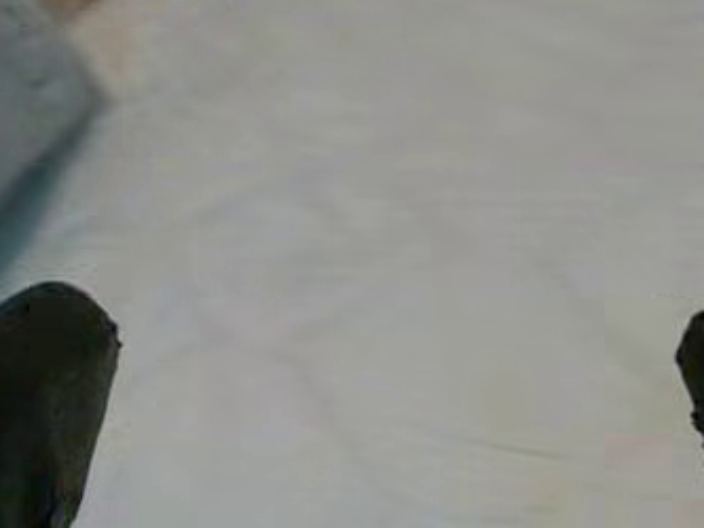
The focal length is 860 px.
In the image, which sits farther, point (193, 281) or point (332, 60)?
point (332, 60)

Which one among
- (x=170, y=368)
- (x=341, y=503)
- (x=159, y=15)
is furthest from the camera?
(x=159, y=15)

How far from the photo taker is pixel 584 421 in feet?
0.984

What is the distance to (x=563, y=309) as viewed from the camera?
1.111ft

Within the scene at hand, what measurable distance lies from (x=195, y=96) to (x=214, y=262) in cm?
16.3

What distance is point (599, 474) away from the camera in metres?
0.284

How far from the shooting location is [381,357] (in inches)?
13.14

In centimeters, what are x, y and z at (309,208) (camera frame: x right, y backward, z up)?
(-2.1, -41.2, 2.7)

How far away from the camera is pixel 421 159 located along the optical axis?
0.426m

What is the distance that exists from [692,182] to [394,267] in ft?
0.459

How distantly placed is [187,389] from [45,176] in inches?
7.95

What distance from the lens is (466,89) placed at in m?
0.467

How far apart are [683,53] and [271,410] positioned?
30.1cm

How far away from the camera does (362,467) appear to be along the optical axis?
0.300 meters

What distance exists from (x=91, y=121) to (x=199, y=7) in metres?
0.147

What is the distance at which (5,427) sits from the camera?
72 mm

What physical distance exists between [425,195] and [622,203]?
3.51 inches

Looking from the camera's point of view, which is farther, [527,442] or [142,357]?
[142,357]

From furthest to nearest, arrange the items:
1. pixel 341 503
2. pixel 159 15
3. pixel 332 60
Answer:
pixel 159 15, pixel 332 60, pixel 341 503

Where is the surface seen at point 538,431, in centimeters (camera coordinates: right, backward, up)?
(6.5, -29.9, -5.9)

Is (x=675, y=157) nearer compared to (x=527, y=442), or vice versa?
(x=527, y=442)

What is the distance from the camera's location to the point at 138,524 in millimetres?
299

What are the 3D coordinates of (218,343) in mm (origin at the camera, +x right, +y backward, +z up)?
(-56, -354, -33)
